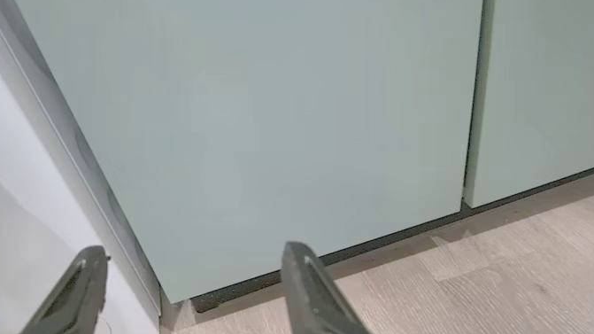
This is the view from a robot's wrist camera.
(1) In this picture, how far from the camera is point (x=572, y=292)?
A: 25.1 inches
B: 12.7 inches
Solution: A: 25.1 inches
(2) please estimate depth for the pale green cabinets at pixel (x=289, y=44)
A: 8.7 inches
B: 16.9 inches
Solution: B: 16.9 inches
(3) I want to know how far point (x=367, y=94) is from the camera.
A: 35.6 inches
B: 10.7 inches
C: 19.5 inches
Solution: C: 19.5 inches
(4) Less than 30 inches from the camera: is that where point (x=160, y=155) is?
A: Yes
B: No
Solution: A: Yes
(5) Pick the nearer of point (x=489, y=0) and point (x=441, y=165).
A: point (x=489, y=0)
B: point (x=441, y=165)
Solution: A: point (x=489, y=0)
